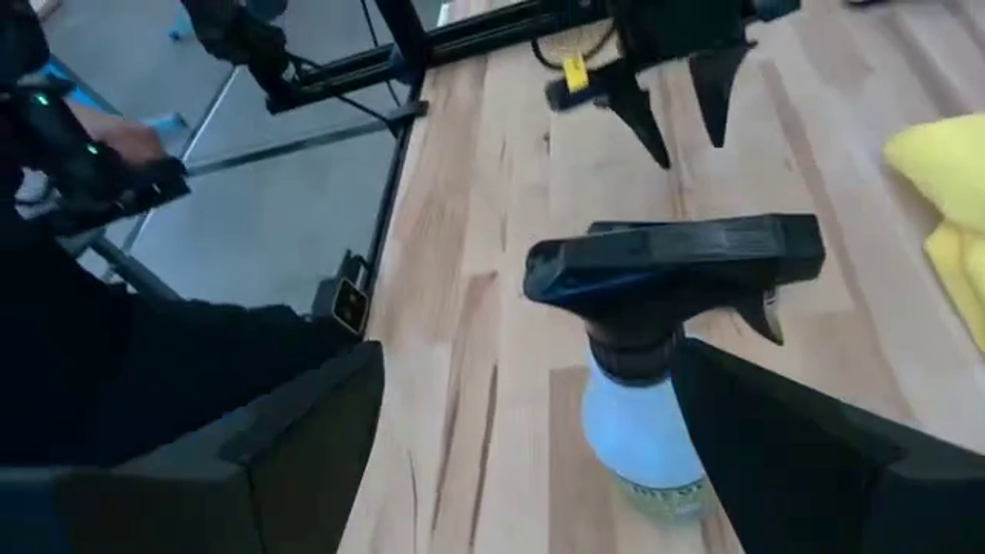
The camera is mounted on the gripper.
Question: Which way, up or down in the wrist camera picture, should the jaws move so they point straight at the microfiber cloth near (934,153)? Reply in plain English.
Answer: To point right at the microfiber cloth, the image-frame shift for the gripper is up.

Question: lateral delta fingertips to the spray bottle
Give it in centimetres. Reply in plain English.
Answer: Lining my fingers up with the spray bottle takes a sideways move of 2.9 centimeters to the right.

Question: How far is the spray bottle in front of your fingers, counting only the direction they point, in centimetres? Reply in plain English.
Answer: The spray bottle lies ahead of the gripper tips, along the gripper axis, by 3.5 centimeters.

